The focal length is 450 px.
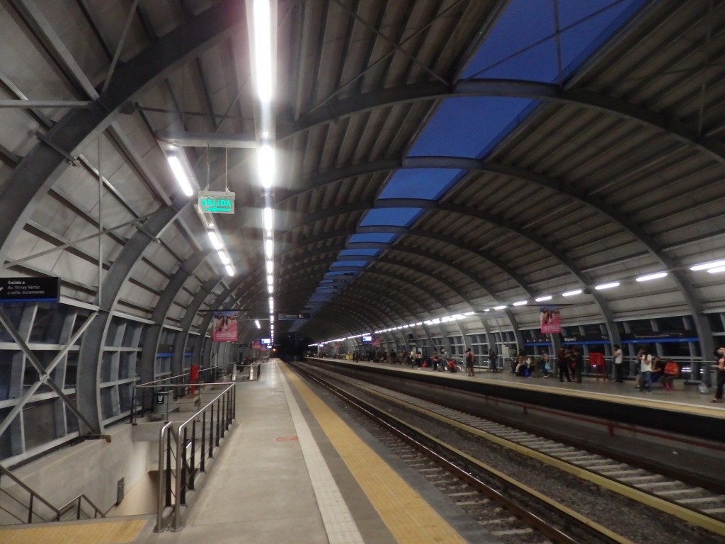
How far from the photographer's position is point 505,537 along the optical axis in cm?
525

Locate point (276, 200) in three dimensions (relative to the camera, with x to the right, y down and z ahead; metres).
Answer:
(-2.81, -2.35, 14.80)

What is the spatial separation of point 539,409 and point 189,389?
13.9m

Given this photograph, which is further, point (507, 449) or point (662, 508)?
point (507, 449)

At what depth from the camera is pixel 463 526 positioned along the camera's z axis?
213 inches

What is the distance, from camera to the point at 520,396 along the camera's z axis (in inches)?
700

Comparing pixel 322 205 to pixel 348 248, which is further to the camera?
pixel 348 248

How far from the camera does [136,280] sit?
13539mm

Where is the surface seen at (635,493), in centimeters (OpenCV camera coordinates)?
(409, 332, 680)

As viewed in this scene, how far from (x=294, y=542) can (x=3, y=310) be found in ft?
22.9

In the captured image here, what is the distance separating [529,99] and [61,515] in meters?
14.2

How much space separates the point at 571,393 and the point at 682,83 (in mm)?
9303

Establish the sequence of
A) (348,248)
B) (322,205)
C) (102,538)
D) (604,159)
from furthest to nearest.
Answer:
1. (348,248)
2. (322,205)
3. (604,159)
4. (102,538)

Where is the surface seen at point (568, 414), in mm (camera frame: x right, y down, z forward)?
(6183, 4253, 13578)

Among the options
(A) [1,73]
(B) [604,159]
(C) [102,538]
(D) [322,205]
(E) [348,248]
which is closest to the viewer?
(C) [102,538]

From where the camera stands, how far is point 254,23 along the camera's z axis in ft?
14.6

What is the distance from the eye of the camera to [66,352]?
909cm

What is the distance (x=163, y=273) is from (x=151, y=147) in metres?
7.03

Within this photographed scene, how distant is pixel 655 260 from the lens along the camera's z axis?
1748cm

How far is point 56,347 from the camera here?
964 centimetres

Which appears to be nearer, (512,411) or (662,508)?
(662,508)

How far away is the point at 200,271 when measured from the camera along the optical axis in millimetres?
18797

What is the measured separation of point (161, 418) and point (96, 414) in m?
3.53
